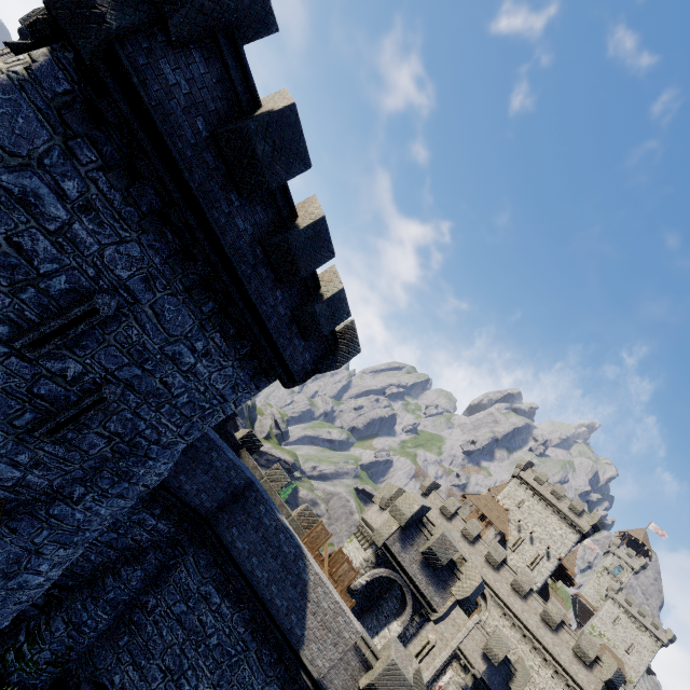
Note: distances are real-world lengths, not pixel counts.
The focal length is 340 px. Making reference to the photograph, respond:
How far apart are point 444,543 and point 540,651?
71.1ft

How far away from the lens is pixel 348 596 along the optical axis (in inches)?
756

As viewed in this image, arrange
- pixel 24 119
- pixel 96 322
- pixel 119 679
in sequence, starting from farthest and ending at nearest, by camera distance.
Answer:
pixel 119 679, pixel 96 322, pixel 24 119

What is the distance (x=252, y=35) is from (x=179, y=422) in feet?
33.4

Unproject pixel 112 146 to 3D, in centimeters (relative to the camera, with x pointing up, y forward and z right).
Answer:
(376, 652, -439)

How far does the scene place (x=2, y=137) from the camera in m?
5.63

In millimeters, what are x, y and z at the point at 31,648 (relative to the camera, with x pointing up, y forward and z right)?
(-11367, 12922, -11731)

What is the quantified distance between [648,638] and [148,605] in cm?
10284

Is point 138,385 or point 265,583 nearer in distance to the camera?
point 138,385

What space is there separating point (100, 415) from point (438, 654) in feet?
112

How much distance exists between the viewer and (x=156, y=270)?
8180mm

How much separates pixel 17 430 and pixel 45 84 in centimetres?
738

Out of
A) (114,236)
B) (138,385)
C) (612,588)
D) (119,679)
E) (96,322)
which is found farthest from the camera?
(612,588)

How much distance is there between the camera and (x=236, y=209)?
8.08 metres

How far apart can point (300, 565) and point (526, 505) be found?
44425 mm

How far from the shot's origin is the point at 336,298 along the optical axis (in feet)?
36.0

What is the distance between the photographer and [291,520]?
65.7 feet

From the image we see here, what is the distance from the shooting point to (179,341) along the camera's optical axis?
31.3 feet

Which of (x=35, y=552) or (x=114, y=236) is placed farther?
(x=35, y=552)

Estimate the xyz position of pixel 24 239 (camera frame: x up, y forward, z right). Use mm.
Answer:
(1967, 6457, -6003)

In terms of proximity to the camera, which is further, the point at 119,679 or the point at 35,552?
the point at 119,679

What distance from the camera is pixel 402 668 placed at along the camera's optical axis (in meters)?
14.9

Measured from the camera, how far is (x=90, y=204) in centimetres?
677
